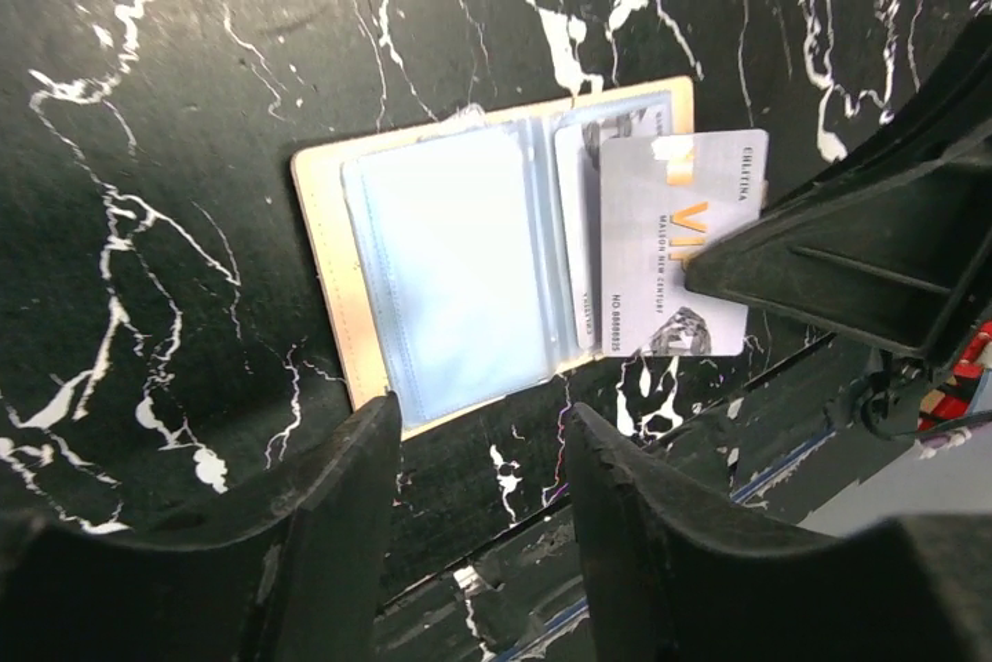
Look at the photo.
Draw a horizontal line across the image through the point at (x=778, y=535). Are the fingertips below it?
no

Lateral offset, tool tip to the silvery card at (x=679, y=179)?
6.8 cm right

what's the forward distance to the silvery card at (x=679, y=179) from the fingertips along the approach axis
9.1 cm

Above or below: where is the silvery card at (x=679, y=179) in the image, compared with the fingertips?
above

